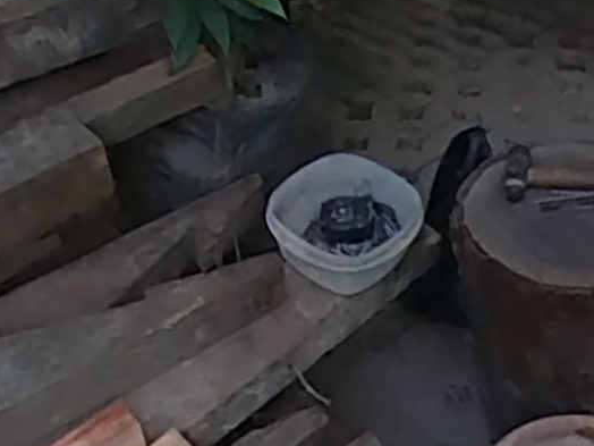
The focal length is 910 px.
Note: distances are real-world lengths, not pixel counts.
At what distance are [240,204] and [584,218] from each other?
48.7 centimetres

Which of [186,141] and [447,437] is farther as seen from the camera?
[186,141]

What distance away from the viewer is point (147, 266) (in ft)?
3.991

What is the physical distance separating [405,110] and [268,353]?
90.2cm

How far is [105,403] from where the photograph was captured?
3.227 ft

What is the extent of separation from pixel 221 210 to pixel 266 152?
0.255 meters

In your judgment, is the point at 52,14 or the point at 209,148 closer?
the point at 52,14

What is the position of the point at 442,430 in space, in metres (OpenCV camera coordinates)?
(0.195, 0.277, 1.204)

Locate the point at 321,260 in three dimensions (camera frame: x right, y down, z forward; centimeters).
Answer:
(2.8, 4.3, 103.3)

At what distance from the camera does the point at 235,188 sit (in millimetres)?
1273

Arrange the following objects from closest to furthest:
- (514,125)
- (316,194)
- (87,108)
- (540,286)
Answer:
1. (540,286)
2. (316,194)
3. (87,108)
4. (514,125)

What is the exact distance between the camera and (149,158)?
4.339ft

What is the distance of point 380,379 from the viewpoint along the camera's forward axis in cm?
127.0

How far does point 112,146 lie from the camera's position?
4.249 feet

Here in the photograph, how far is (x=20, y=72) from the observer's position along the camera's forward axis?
1219 mm

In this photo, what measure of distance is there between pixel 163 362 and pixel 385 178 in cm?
34.6

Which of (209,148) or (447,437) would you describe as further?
(209,148)

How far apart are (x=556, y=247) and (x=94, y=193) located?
21.99 inches

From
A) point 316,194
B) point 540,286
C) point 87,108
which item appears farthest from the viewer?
point 87,108

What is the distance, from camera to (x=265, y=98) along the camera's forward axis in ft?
4.842

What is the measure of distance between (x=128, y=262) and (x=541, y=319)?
0.550m

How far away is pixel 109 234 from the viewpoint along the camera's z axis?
4.561 ft

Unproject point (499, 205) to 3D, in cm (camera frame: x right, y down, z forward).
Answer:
(22.4, -1.9, 99.5)
